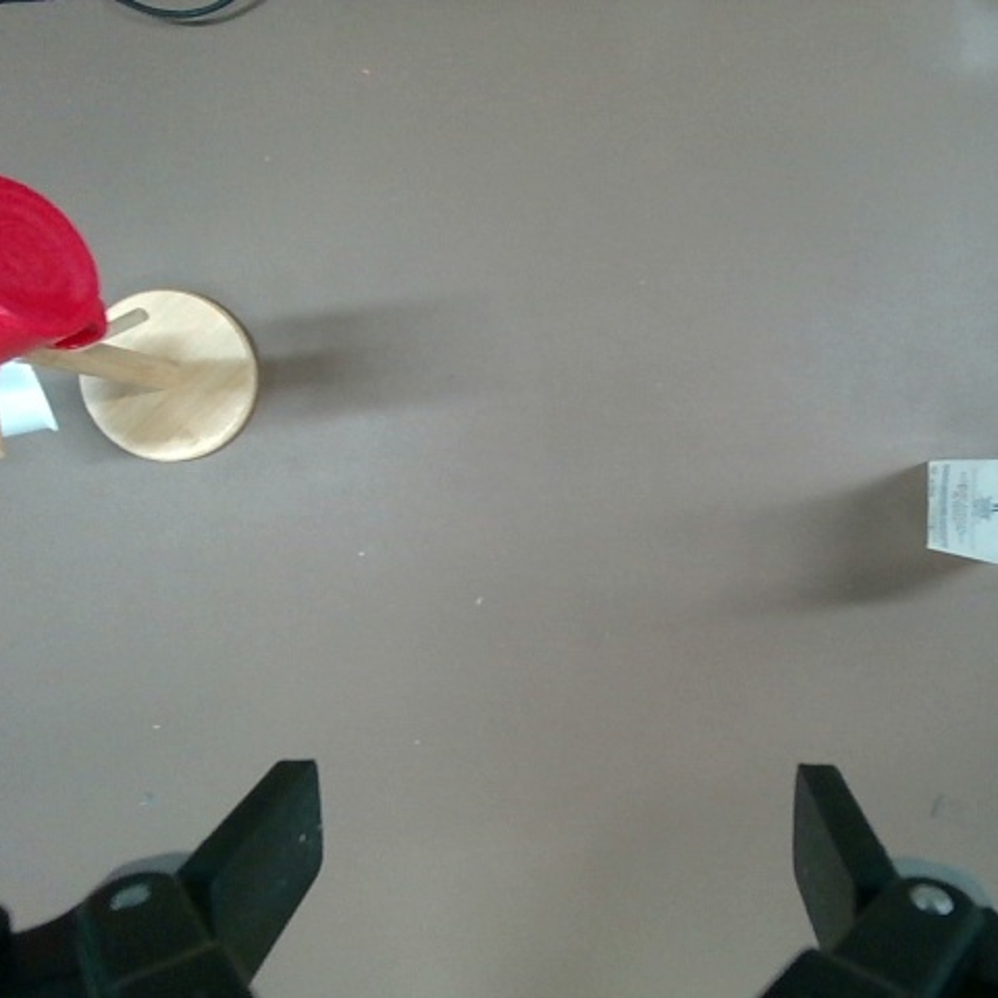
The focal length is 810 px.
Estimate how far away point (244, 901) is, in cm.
12.0
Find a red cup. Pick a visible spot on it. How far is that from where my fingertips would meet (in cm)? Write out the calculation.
Where the fingertips would meet: pixel (556, 812), depth ≈ 16.4 cm
Red cup: pixel (15, 269), depth ≈ 31.5 cm
Forward = object depth − fingertip depth = 31.5 − 16.4 = 15.1 cm
Right of the fingertips ≈ -22.3 cm
Down from the fingertips ≈ -15.6 cm
Total distance = √(forward² + right² + down²) = √(15.1² + (-22.3)² + (-15.6)²) = 31.1 cm
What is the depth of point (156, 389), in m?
0.586
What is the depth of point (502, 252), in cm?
60.9
